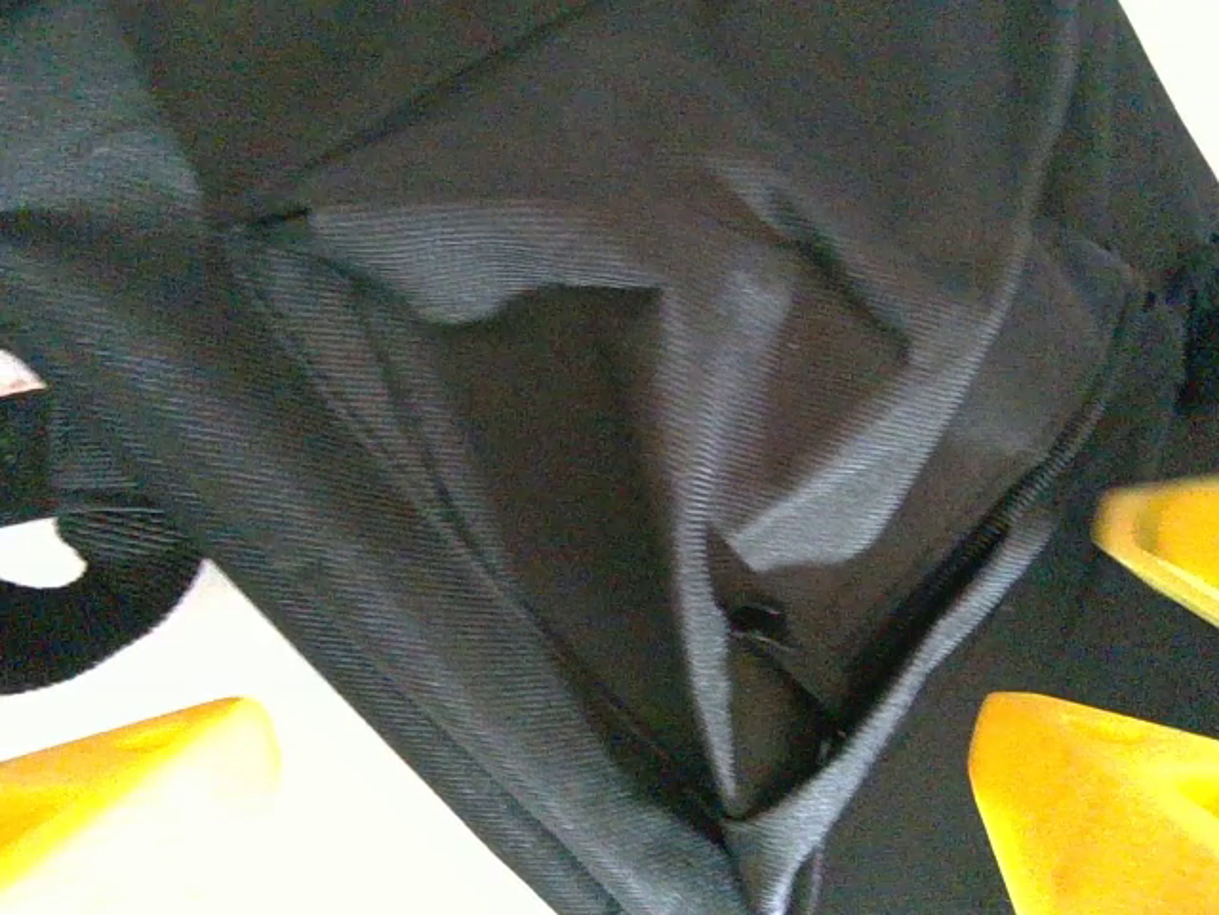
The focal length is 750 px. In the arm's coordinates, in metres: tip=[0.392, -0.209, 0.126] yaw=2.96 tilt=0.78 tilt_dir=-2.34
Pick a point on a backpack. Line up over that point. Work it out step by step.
Backpack: pixel (650, 382)
Spot straight below the gripper: (489, 681)
Offset right in the picture: about 0.014 m
Offset up in the picture: about 0.050 m
Picture right, in the arm's axes = (cos(yaw), sin(yaw)) = (cos(2.96), sin(2.96)) = (-0.984, 0.181)
Picture up, in the arm's axes = (-sin(yaw), cos(yaw)) = (-0.181, -0.984)
Move = offset right * picture right + offset up * picture up = 0.014 * (-0.984, 0.181) + 0.050 * (-0.181, -0.984) = (-0.023, -0.047) m
Target = tip + move = (0.392, -0.209) + (-0.023, -0.047) = (0.369, -0.256) m
Distance to move = sqrt((-0.023)^2 + (-0.047)^2) = 0.052 m
Lined up to begin with (within 0.02 m)? 0.052 >= 0.02, so no
